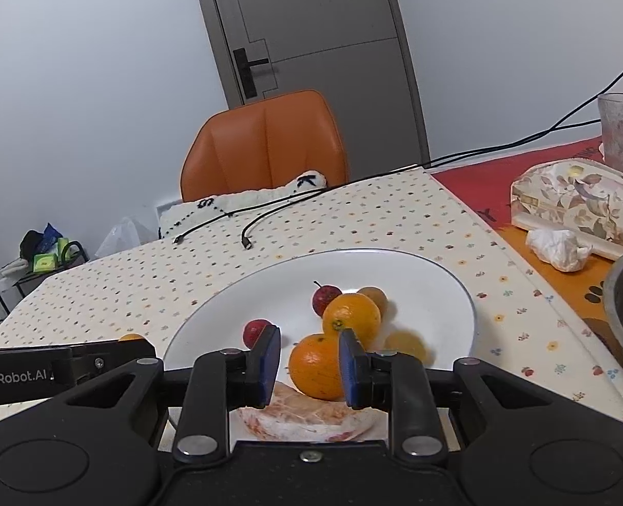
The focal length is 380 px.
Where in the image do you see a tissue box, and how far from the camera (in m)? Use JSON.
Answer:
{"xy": [582, 207], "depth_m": 0.273}

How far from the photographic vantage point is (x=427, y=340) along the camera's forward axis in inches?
9.29

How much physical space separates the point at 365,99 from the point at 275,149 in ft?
2.990

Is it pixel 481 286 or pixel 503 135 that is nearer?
pixel 481 286

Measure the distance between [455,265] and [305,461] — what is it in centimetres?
30.4

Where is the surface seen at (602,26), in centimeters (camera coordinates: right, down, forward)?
(59.8, -45.8, 50.8)

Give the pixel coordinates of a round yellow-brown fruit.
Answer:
(405, 345)

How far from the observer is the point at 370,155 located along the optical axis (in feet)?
5.964

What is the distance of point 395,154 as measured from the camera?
1827 millimetres

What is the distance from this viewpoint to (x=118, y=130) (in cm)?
163.7

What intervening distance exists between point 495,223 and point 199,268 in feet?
1.165

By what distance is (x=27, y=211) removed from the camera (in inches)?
67.82

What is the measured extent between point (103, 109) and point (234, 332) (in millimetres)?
1772

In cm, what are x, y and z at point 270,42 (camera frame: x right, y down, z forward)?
(-18.7, -95.1, 154.5)

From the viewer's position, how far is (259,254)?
1.506 feet

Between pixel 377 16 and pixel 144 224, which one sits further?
pixel 144 224

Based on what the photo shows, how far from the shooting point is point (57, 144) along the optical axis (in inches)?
63.47

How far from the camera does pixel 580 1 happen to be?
531 millimetres

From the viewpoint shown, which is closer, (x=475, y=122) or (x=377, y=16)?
(x=475, y=122)

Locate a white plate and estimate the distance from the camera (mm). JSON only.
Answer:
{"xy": [454, 284], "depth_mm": 242}
